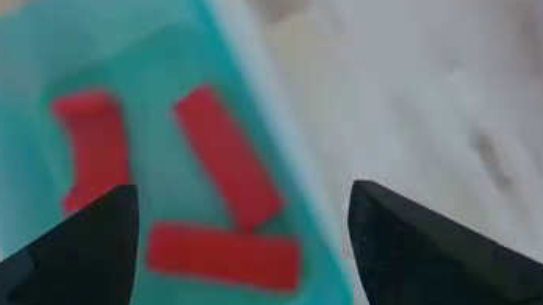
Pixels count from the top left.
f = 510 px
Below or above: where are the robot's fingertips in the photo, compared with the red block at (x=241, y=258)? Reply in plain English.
In the photo, the robot's fingertips are above the red block at (x=241, y=258).
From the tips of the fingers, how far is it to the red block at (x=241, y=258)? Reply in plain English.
The separation between the fingertips and the red block at (x=241, y=258) measures 141 mm.
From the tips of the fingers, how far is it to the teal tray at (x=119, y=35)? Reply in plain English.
The separation between the fingertips and the teal tray measures 196 mm.
